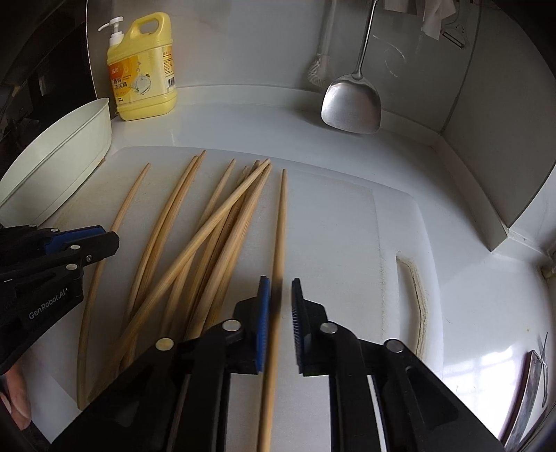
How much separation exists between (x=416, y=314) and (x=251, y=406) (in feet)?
0.427

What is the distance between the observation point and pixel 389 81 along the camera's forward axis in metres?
0.275

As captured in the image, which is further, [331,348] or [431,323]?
[431,323]

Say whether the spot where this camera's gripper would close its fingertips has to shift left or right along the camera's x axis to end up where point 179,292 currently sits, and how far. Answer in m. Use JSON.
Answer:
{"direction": "left", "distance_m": 0.063}

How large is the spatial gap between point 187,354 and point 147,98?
423mm

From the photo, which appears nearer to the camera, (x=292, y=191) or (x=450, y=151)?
(x=292, y=191)

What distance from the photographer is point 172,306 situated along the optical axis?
11.2 centimetres

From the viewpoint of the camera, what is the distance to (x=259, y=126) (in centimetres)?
28.5

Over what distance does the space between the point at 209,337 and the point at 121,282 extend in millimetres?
99

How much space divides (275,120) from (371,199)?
20.6 centimetres

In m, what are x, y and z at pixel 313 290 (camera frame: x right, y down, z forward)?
(0.022, 0.034, 0.133)

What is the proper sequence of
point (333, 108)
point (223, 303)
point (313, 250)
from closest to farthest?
point (223, 303) < point (313, 250) < point (333, 108)

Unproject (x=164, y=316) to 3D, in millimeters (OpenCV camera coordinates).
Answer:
(-67, 47, 106)

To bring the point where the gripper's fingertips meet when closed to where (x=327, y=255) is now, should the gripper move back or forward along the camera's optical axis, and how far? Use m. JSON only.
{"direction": "forward", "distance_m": 0.021}

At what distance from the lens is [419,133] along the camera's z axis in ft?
1.080

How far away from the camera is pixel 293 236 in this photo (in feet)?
0.514

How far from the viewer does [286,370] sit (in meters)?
0.103

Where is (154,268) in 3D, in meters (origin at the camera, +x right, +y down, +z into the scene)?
(-0.085, 0.021, 0.127)

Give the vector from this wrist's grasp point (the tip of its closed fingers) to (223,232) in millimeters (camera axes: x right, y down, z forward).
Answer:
(-39, -40, 15)

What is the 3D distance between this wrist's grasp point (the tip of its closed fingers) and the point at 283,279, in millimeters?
12

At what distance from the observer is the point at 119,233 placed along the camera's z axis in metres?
0.143

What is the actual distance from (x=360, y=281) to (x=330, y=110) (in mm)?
264

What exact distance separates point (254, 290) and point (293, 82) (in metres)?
0.374

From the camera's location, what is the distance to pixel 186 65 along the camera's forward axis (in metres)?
0.293

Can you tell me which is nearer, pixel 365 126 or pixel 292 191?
pixel 292 191

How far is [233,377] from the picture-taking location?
9.7cm

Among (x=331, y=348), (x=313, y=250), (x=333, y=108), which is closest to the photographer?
(x=331, y=348)
